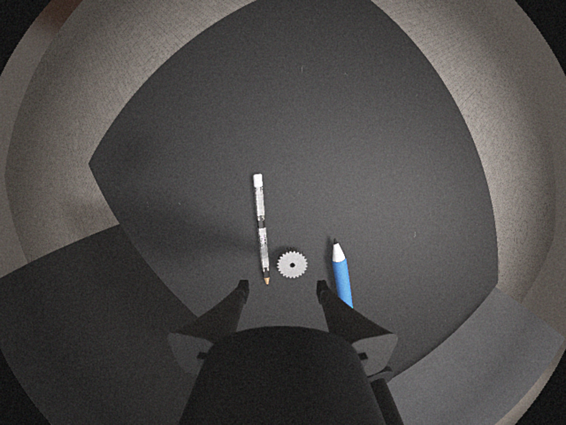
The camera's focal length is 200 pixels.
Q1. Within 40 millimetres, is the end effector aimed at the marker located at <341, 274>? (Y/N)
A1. N

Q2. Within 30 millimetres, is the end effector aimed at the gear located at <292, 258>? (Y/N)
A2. Y

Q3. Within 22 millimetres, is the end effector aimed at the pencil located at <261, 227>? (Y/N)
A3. N

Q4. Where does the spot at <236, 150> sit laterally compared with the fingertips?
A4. 5.4 centimetres to the left

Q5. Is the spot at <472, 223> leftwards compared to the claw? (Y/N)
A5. N

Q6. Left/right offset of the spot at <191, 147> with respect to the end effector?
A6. 11.3 centimetres to the left

